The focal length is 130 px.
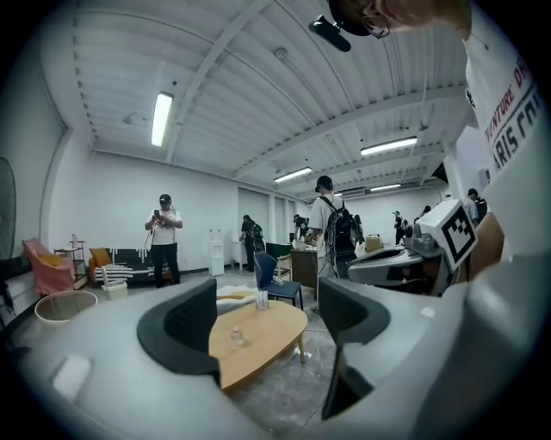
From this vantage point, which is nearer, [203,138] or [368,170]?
[203,138]

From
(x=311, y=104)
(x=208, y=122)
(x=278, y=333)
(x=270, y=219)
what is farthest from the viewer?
(x=270, y=219)

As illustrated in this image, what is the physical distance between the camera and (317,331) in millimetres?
1074

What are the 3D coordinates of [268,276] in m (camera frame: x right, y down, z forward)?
(-0.072, 0.694, 1.485)

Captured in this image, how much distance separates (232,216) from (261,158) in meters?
1.90

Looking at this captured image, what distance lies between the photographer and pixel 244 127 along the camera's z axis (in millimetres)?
2002

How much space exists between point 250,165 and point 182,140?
168.4 centimetres

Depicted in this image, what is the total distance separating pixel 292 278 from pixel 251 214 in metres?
2.89

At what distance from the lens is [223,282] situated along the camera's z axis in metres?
2.46

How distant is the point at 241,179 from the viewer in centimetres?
395.3

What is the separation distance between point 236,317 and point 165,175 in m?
3.36

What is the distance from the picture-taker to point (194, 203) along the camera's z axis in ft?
9.87

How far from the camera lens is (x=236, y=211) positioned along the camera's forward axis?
394.3 centimetres

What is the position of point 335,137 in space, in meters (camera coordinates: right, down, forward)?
(1.234, -1.656, 2.236)

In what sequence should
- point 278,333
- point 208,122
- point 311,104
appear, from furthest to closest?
1. point 208,122
2. point 311,104
3. point 278,333

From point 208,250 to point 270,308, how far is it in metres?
2.60

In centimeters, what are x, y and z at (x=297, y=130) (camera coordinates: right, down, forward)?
(42.8, -163.6, 210.7)

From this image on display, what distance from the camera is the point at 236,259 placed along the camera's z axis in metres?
3.56

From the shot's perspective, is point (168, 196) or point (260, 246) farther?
point (260, 246)

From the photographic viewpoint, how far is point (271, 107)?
5.280 ft

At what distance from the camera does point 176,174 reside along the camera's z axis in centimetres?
267.2

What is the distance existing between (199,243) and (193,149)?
7.423ft
